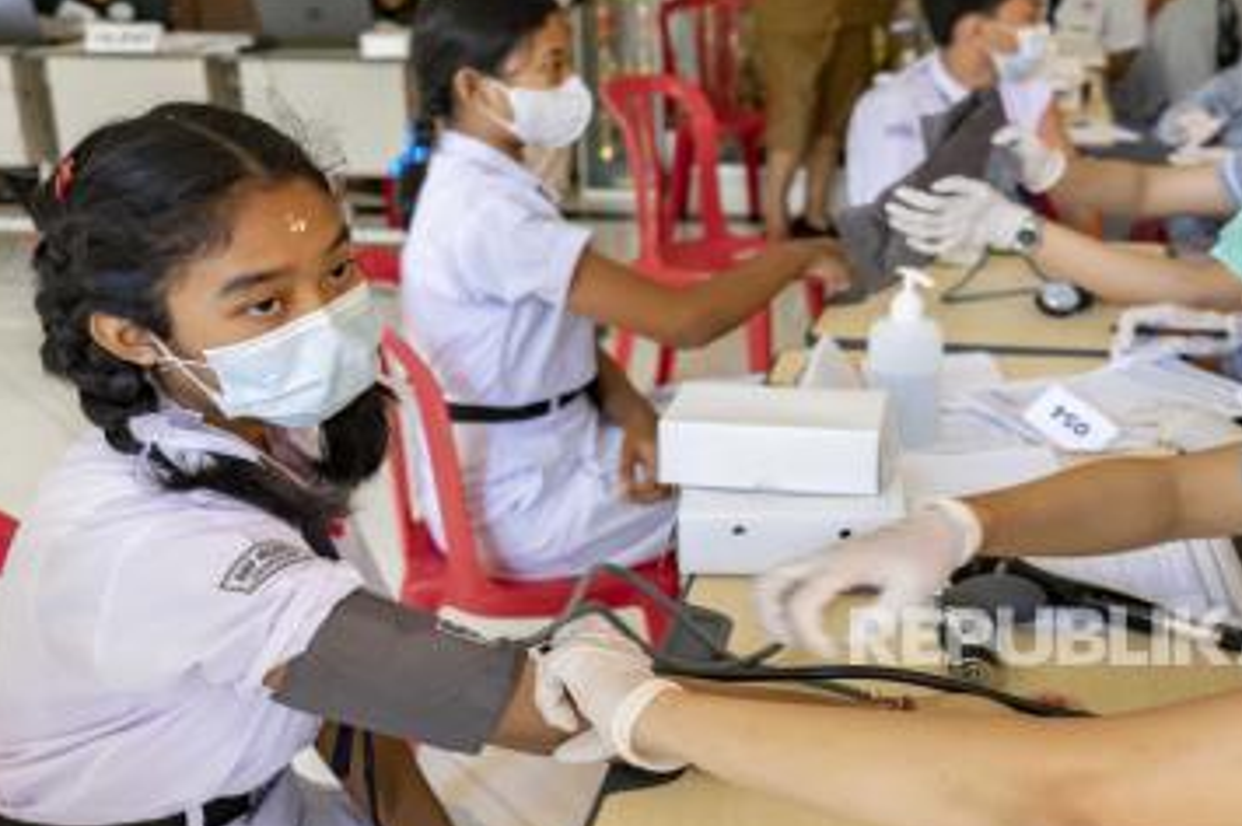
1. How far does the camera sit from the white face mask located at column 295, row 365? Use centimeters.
172.7 centimeters
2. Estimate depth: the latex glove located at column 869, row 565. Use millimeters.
1669 millimeters
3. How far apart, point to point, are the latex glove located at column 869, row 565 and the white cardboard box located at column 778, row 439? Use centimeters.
23.3 centimeters
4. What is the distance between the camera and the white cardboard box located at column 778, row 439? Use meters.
1.873 meters
